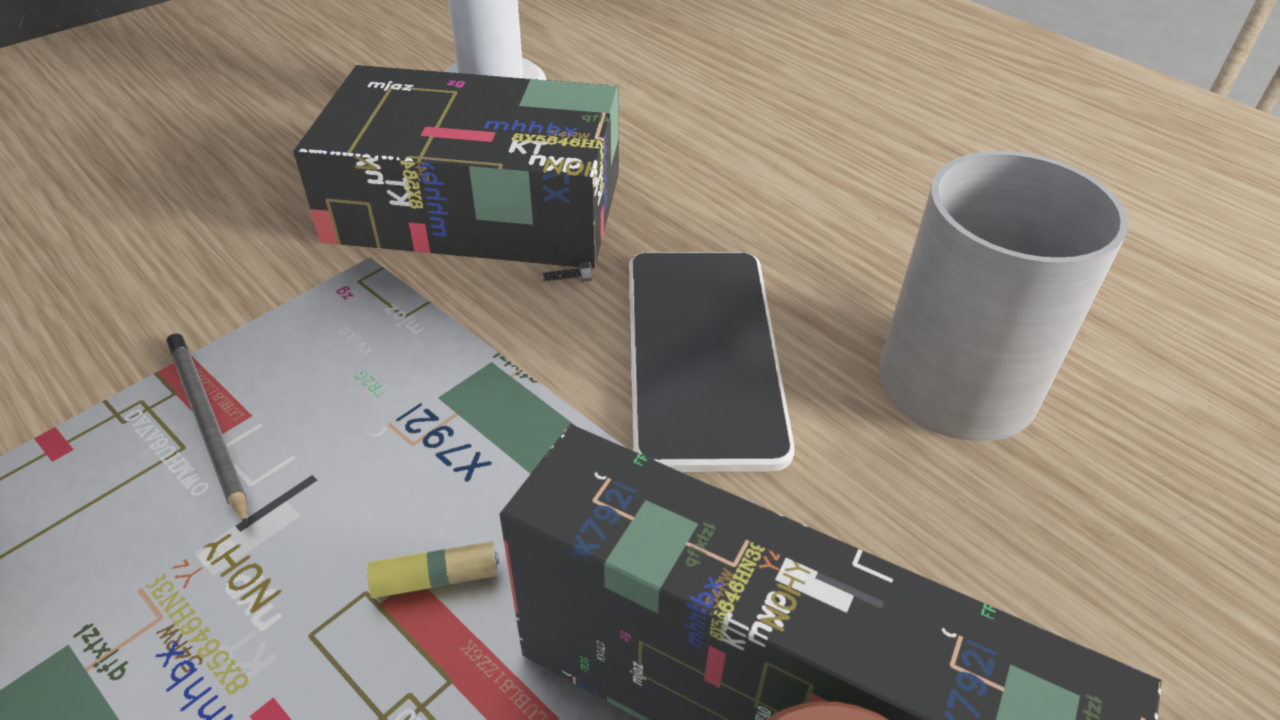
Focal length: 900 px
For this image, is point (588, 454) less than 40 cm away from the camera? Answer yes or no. Yes.
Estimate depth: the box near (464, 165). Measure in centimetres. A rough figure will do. 47 cm from the camera.
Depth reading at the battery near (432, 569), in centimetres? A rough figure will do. Estimated at 36 cm.
